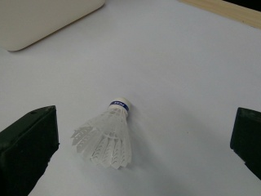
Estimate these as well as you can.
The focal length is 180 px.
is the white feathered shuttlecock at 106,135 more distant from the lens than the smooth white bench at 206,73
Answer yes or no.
no

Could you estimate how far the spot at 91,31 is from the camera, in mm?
about 343 millimetres

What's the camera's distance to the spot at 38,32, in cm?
about 32.3 centimetres

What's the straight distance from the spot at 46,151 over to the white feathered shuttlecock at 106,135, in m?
about 0.130 metres

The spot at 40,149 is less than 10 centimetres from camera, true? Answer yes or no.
yes

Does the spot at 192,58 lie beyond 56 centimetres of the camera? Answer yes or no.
no

